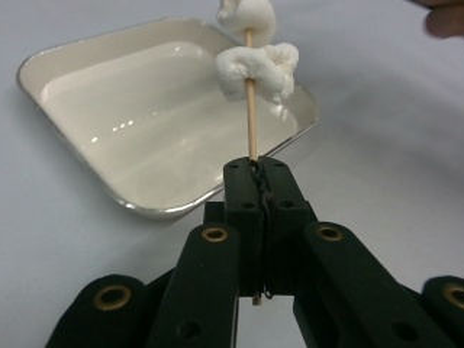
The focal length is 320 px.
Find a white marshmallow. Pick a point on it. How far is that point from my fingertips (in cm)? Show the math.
Where the fingertips would meet: pixel (250, 195), depth ≈ 11.4 cm
White marshmallow: pixel (264, 64), depth ≈ 14.7 cm
Ahead = object depth - fingertip depth = 14.7 - 11.4 = 3.3 cm
Right of the fingertips ≈ 1.0 cm
Down from the fingertips ≈ -5.9 cm
Straight-line distance = √(ahead² + right² + down²) = √(3.3² + 1.0² + (-5.9)²) = 6.8 cm
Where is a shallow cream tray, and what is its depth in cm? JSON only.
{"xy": [122, 86], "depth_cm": 22.1}
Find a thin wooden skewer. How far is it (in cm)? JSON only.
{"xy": [250, 83], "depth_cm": 15.7}
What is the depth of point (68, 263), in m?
0.142
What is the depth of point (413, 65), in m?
0.312
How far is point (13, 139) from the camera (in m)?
0.180
